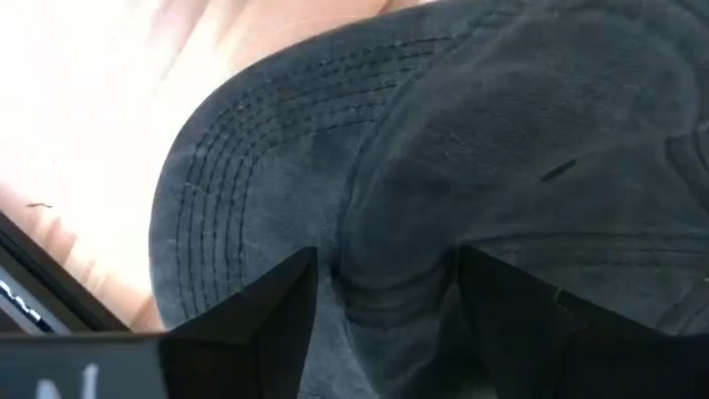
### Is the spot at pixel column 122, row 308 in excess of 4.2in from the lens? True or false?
true

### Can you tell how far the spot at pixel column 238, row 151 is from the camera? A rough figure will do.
I'd estimate 12cm.

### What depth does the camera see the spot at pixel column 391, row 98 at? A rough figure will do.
Close to 11cm.

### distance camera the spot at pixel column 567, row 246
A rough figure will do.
11cm, roughly.

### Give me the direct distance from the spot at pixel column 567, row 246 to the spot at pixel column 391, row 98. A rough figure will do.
Straight line: 7cm.

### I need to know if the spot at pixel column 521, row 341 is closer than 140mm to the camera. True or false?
true

